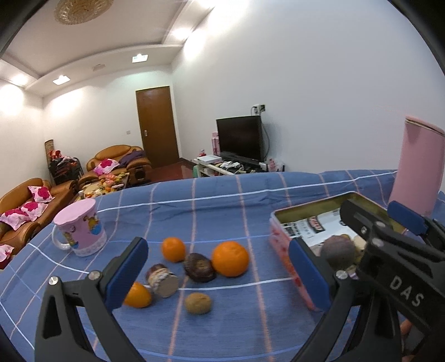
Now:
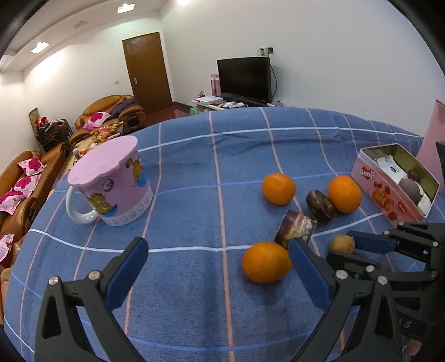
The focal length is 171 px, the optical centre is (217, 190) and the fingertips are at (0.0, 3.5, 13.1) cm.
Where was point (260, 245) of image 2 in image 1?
[134, 284]
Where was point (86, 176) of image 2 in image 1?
[61, 220]
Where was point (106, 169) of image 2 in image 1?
[71, 219]
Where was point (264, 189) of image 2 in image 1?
[162, 248]
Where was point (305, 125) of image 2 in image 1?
[230, 193]
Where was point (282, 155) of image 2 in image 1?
[199, 221]
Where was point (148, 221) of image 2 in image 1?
[95, 257]
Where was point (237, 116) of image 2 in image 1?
[171, 189]
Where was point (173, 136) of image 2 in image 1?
[128, 202]
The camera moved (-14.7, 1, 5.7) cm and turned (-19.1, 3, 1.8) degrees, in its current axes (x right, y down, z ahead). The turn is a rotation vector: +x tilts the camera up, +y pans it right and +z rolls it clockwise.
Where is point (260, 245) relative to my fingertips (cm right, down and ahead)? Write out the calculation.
In image 1: (134, 284)
Lens distortion: too large to triangulate
Depth: about 12.4 cm
Right of the camera: about 3.3 cm
Down from the camera: about 4.3 cm
Offset = (right, down, depth) - fingertips = (3.3, 4.3, 12.4) - (0.0, 3.5, 13.1) = (3.3, 0.8, -0.7) cm
Is that point where the fingertips would close? maybe
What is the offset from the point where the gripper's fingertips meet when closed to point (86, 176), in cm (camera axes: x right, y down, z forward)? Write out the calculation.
In image 1: (61, 220)
Lens distortion: too large to triangulate
Depth: about 13.9 cm
Right of the camera: about -13.6 cm
Down from the camera: about -1.5 cm
Offset = (right, down, depth) - fingertips = (-13.6, -1.5, 13.9) - (0.0, 3.5, 13.1) = (-13.6, -5.0, 0.8) cm
Is that point where the fingertips would close? no
